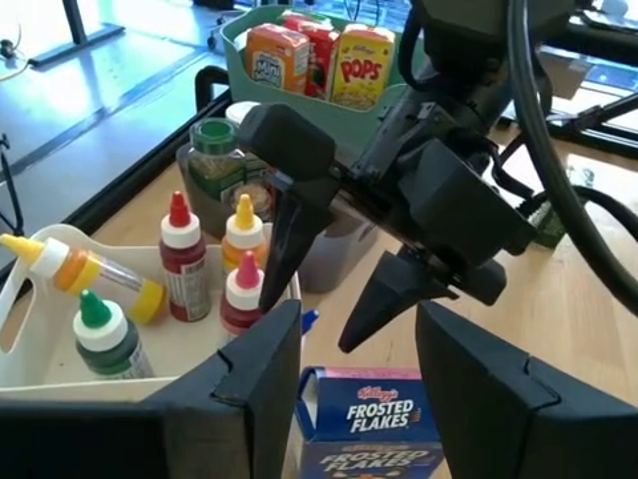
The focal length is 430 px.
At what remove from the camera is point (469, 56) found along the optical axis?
7.77 inches

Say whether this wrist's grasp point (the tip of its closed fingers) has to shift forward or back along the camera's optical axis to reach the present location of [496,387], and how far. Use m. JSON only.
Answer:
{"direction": "back", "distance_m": 0.044}

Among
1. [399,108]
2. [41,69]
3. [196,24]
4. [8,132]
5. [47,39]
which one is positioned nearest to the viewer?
[399,108]

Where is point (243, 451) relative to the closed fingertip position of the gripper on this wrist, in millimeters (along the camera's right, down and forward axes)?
(-20, 8, -52)

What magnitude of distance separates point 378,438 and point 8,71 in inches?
114.66

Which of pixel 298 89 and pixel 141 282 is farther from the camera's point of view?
pixel 298 89

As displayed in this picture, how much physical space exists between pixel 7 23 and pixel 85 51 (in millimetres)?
630

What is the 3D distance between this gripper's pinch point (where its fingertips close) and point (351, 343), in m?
0.177

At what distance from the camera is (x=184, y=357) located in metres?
0.344

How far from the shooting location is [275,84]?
1.869ft

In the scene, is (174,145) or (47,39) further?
(47,39)

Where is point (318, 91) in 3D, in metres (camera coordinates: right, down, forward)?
(-0.001, -0.210, 0.612)

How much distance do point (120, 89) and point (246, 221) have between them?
243.8cm

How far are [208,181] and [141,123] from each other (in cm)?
198.4

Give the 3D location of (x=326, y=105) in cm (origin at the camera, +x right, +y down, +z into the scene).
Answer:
(0.9, -16.6, 53.8)

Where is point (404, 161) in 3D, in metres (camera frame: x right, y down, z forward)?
(0.045, -0.041, 0.228)

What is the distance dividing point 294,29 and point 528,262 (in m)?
0.417

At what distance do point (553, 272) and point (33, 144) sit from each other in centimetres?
214.6

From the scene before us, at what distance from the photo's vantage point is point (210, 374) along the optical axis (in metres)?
0.067

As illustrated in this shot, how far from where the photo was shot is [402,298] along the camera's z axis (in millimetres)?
266

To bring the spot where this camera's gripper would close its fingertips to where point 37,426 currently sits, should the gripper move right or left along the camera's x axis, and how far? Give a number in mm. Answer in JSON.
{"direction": "left", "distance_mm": 33}

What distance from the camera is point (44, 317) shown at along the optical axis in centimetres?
32.3

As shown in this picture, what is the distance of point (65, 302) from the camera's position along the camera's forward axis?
1.131 ft

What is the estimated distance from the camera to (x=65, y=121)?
2068mm

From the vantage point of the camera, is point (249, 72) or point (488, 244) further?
point (249, 72)

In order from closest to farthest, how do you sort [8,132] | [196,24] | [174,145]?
[174,145], [8,132], [196,24]

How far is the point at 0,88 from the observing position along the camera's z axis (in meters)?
2.209
